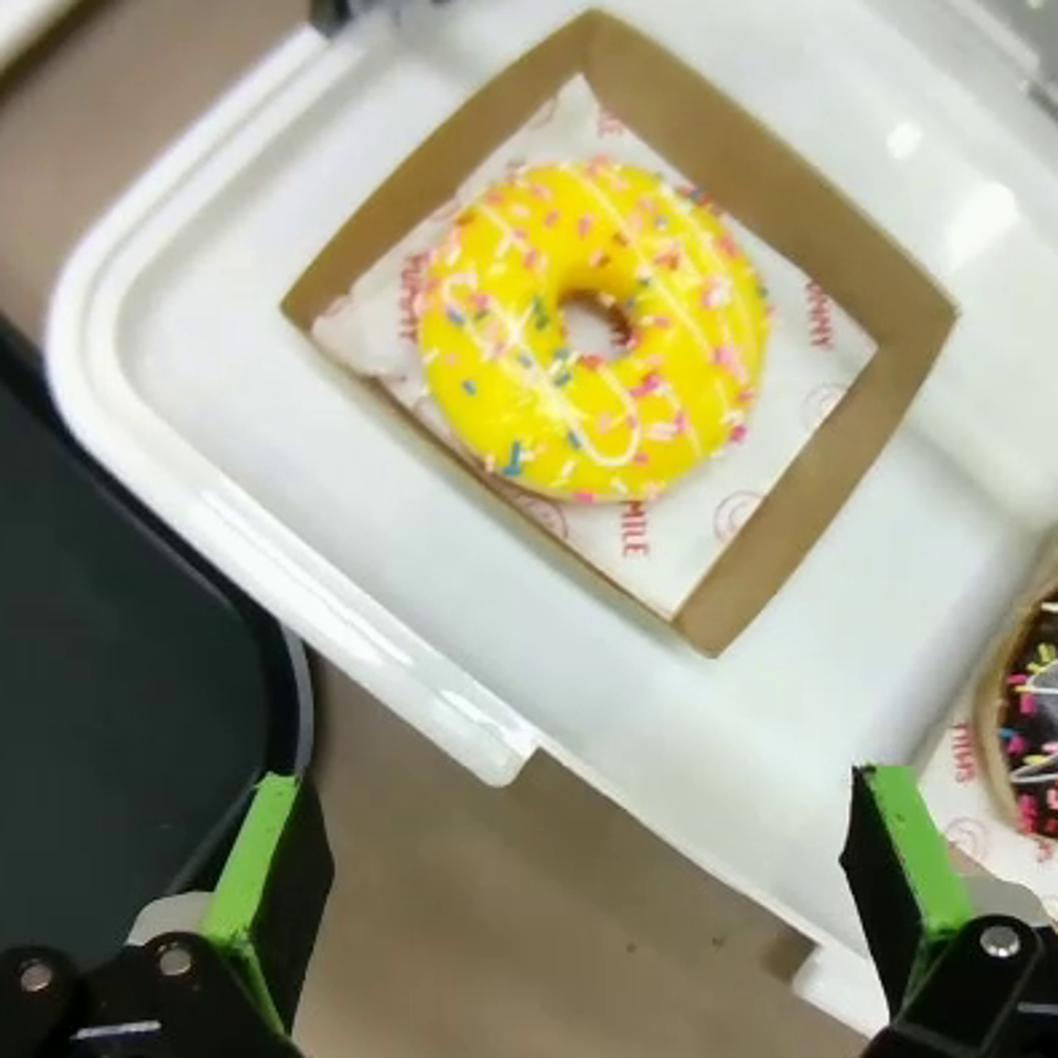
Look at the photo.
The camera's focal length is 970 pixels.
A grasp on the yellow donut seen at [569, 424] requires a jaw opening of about 0.09 m.
